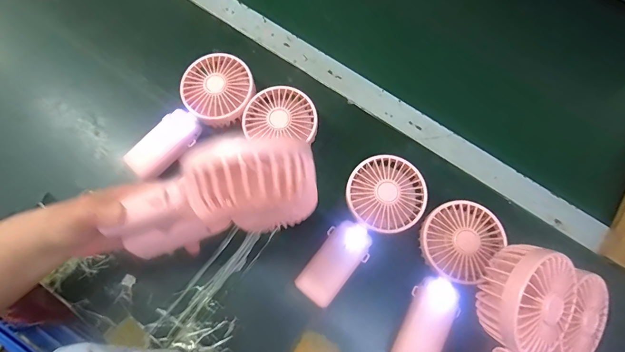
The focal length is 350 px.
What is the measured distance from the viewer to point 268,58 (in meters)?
0.475

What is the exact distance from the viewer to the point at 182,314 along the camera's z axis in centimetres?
38.3

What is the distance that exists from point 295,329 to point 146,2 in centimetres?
49.3

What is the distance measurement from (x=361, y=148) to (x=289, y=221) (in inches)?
5.63

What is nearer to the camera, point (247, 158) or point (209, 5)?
point (247, 158)

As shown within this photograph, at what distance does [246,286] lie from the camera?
39.8 centimetres

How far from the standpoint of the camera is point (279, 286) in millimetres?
400

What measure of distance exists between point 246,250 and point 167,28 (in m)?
0.341

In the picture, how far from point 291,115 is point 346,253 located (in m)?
0.170

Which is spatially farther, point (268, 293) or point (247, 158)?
point (268, 293)

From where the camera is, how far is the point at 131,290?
15.39 inches

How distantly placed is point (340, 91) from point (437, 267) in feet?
0.826

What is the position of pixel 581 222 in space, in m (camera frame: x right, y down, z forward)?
(0.325, 0.057, 0.420)

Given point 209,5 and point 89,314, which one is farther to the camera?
point 209,5

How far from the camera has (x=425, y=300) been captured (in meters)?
0.369

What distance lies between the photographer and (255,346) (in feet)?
1.238

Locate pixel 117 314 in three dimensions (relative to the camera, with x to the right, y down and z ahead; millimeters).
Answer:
(-216, 153, 383)

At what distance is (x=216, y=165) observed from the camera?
20.3cm

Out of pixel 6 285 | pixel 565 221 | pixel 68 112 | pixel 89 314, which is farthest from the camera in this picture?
pixel 68 112

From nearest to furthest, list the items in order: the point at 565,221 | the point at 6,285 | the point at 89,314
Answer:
the point at 6,285 → the point at 89,314 → the point at 565,221

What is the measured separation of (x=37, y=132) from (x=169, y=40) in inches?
8.54

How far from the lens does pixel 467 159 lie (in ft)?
1.462

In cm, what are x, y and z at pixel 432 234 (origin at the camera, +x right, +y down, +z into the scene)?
(13.0, 6.3, 37.6)
